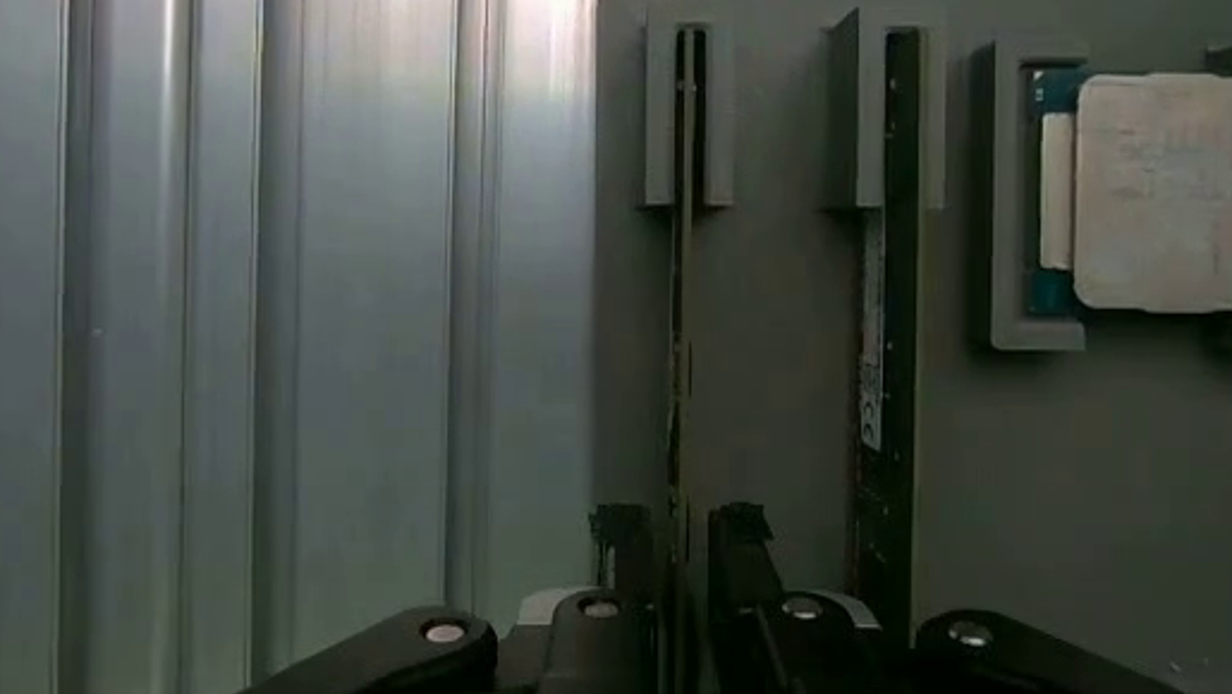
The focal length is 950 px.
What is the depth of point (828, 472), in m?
0.182
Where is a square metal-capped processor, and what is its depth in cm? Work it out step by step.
Position in the image: (1180, 218)
Edge pixels: (1181, 75), (1181, 312)
Size in pixels = 312 - 75 = 237 px
True size ≈ 4.3 cm
Depth = focal length · true size / size in pixels = 950 · 4.3 / 237 = 17.2 cm
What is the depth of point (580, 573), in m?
0.188
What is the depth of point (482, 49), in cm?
19.2
